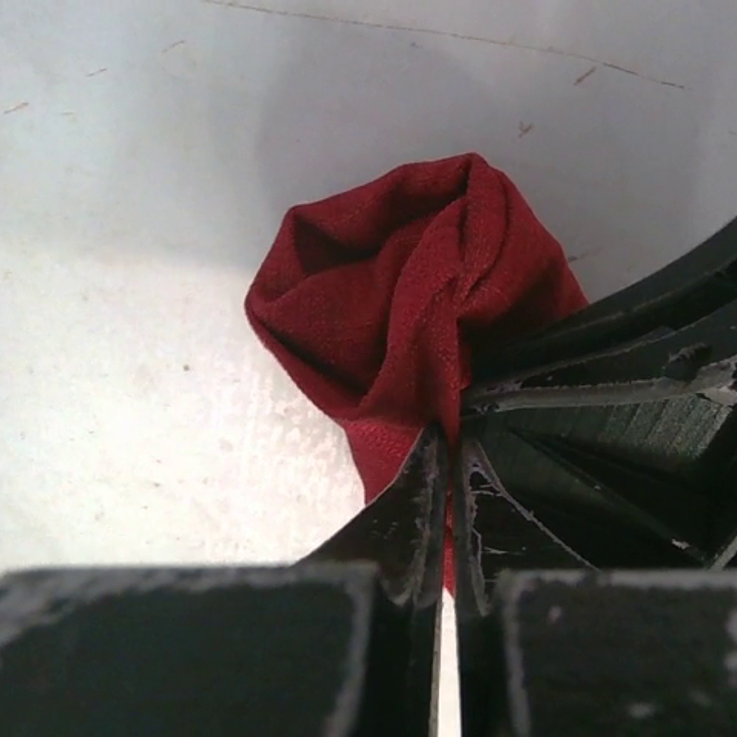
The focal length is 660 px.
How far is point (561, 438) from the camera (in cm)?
14.1
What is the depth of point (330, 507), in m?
0.201
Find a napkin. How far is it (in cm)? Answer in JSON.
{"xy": [419, 294], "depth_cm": 13.5}
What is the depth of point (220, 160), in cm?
15.1
